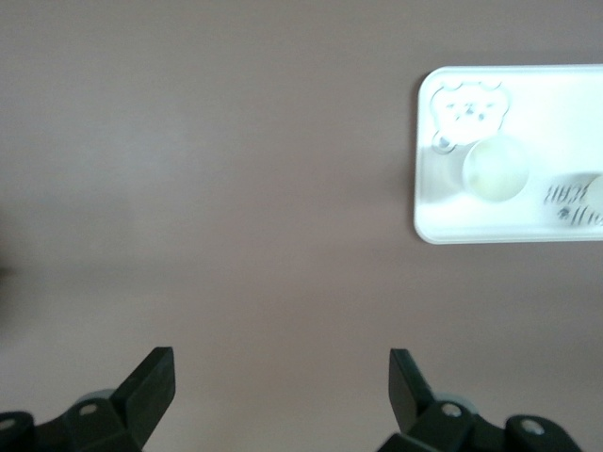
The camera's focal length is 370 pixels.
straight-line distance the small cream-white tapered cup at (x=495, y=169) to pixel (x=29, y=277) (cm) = 63.9
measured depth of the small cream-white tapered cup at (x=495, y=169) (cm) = 47.3
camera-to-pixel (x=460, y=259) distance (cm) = 50.0
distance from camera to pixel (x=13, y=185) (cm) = 47.1
